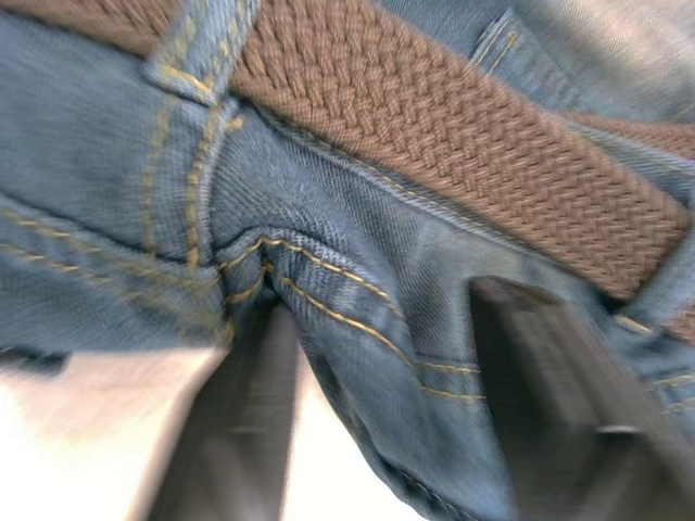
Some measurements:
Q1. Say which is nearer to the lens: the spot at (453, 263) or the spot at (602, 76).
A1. the spot at (453, 263)

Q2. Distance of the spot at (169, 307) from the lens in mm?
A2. roughly 84 mm

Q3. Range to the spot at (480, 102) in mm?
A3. roughly 102 mm

